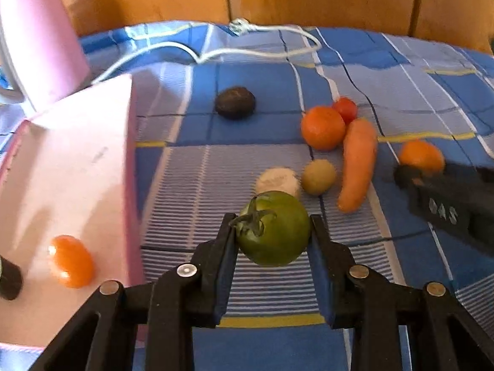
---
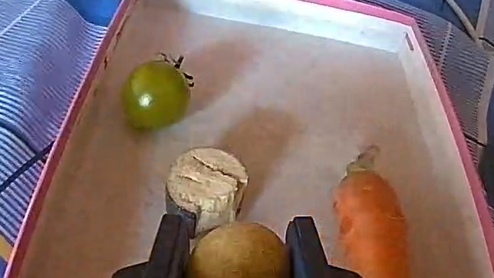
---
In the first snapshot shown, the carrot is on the right.
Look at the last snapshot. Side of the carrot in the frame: right.
